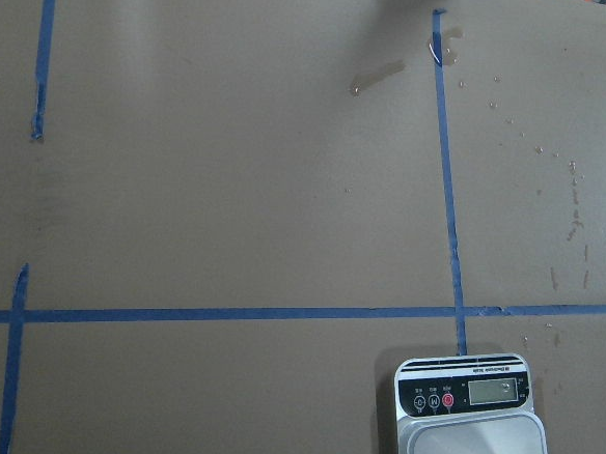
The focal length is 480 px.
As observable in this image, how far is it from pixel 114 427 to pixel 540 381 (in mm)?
415

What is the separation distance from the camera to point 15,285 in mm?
383

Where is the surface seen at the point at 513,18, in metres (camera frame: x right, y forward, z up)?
(0.258, 0.590, 0.257)

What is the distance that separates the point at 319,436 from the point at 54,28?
0.434m

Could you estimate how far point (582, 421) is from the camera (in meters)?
0.510

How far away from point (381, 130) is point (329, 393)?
269 mm

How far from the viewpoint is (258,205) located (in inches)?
17.84

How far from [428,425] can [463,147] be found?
29.2 centimetres

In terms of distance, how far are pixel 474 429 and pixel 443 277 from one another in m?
0.145

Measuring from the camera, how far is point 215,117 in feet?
1.500

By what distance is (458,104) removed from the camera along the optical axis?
0.541m

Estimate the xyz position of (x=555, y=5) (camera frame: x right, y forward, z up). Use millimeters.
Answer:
(324, 615, 284)

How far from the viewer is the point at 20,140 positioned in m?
0.404

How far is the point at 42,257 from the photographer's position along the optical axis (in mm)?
393

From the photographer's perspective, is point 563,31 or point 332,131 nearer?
point 332,131

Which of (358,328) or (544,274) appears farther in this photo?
(544,274)

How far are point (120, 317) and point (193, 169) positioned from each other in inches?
5.66

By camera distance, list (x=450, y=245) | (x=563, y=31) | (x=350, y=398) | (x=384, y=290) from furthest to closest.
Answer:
(x=563, y=31) → (x=450, y=245) → (x=384, y=290) → (x=350, y=398)

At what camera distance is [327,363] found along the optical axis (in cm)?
44.3

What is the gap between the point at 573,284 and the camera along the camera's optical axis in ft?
1.770

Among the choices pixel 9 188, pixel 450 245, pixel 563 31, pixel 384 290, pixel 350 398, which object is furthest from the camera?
pixel 563 31

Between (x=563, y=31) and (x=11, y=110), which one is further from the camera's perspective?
(x=563, y=31)

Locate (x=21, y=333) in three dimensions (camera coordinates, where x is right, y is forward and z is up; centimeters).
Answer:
(-22.1, 37.8, -8.3)
